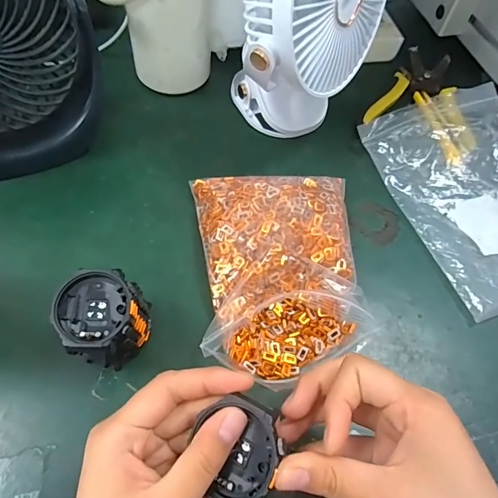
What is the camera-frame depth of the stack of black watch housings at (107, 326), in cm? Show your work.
Opposite edges: (116, 269), (116, 371)
Physical size parallel to the image plane: about 7.0 cm
Apparent size = 371 - 269 = 102 px
Focal length: about 400 px
Depth = focal length * physical size / apparent size = 400 * 7.0 / 102 = 27.5 cm
